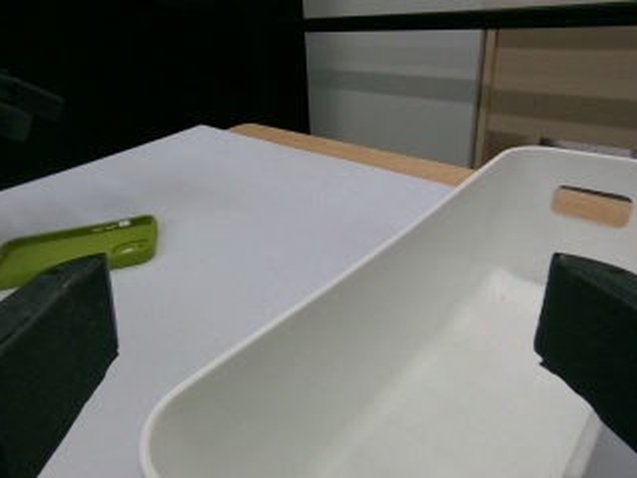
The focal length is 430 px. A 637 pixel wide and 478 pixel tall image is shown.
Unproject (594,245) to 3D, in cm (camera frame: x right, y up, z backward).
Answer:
(17.0, -0.4, -28.0)

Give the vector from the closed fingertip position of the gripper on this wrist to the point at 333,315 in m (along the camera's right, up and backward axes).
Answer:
(0.006, -0.025, -0.067)

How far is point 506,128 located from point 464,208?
1370mm

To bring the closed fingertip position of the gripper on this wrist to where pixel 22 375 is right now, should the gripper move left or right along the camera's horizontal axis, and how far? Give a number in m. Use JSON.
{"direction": "left", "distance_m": 0.043}

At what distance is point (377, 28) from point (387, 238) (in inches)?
40.77

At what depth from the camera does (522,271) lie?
31.2 cm

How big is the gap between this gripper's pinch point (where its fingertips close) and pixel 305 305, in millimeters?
54

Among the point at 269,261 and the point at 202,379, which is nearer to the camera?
the point at 202,379

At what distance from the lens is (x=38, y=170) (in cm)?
99.1

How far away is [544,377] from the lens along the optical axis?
243 millimetres

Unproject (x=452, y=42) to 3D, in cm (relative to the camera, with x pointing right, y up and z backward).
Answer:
(42.6, 62.6, -141.1)

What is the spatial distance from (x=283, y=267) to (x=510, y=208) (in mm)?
171

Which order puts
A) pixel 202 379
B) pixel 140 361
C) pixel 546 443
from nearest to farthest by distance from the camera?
pixel 202 379 → pixel 546 443 → pixel 140 361

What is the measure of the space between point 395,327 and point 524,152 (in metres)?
0.14

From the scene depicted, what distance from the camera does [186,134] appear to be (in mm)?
713

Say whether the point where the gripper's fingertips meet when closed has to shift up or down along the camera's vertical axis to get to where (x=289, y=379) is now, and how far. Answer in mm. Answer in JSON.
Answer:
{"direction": "down", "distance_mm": 49}

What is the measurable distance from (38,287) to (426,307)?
21.2 centimetres

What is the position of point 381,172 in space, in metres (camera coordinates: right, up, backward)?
(0.071, 0.077, -0.504)

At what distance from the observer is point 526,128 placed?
55.96 inches

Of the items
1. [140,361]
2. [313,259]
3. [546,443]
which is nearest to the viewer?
[546,443]

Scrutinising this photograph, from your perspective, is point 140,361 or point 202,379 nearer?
point 202,379

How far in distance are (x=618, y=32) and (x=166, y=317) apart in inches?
53.96

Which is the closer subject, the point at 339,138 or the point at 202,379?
the point at 202,379

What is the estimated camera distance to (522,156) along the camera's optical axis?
0.909ft

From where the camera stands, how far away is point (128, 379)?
0.847 ft

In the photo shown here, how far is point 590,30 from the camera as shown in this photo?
1.21 metres

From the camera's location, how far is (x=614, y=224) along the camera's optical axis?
387 millimetres
